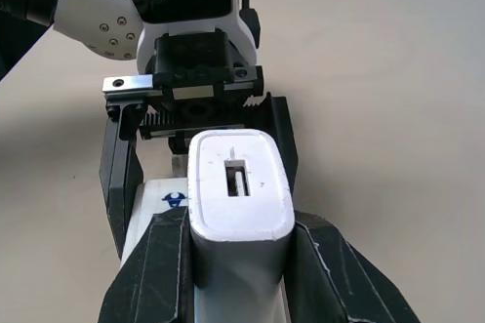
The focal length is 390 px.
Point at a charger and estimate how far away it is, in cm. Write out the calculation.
Position in the image: (241, 215)
Edges: (192, 236), (290, 233)
Apparent size = sqrt((290 - 192)^2 + (236 - 233)^2) = 98 px
Physical size: about 2.0 cm
Depth = focal length * physical size / apparent size = 390 * 2.0 / 98 = 8.0 cm
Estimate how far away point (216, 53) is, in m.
0.174
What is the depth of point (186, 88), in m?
0.172
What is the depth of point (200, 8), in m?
0.162
